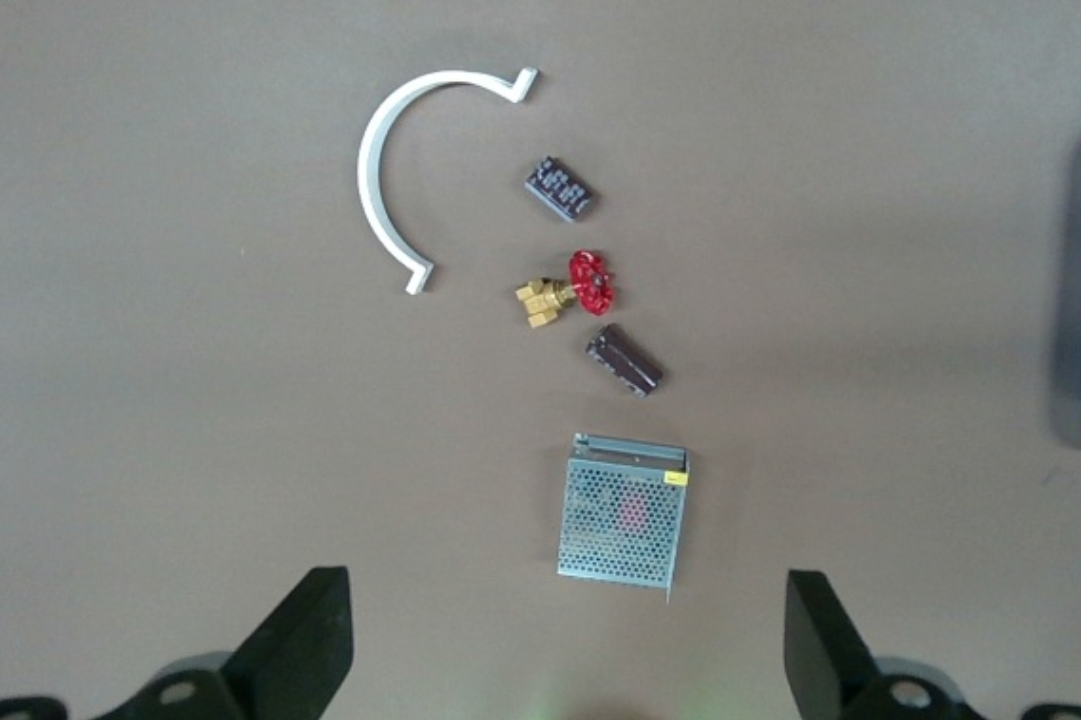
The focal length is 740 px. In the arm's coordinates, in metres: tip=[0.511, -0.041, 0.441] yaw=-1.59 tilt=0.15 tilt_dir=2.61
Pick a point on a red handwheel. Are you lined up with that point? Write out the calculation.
Red handwheel: at (589, 268)
Where the gripper would land: (640, 290)
Offset right in the picture ~ -0.037 m
Offset up in the picture ~ 0.023 m
Picture right, in the arm's axes = (cos(yaw), sin(yaw)) = (cos(-1.59), sin(-1.59)) = (-0.019, -1.000)
Picture up, in the arm's axes = (-sin(yaw), cos(yaw)) = (1.000, -0.019)
Move = offset right * picture right + offset up * picture up = -0.037 * (-0.019, -1.000) + 0.023 * (1.000, -0.019) = (0.024, 0.037) m
Goal = tip + move = (0.511, -0.041) + (0.024, 0.037) = (0.535, -0.004) m
Length of the move = sqrt(0.024**2 + 0.037**2) = 0.044 m
Lined up (within 0.02 m)? 0.044 >= 0.02, so no
